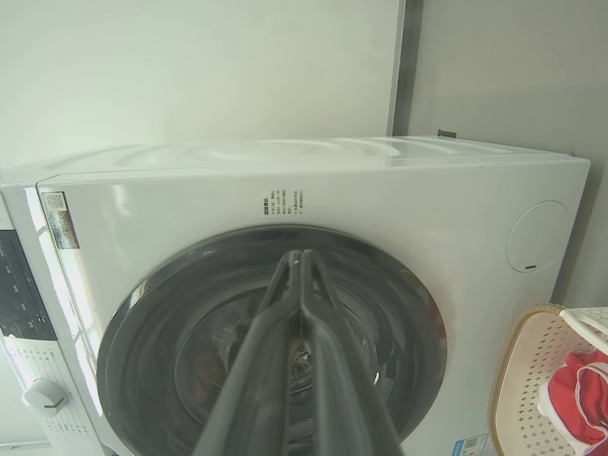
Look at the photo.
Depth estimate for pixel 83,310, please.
~41.8 cm.

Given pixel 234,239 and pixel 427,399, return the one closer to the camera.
Pixel 234,239.

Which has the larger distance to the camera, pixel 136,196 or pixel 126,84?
Pixel 126,84.

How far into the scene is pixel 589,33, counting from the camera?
~45.8 cm.

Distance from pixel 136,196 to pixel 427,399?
~51.5 cm.

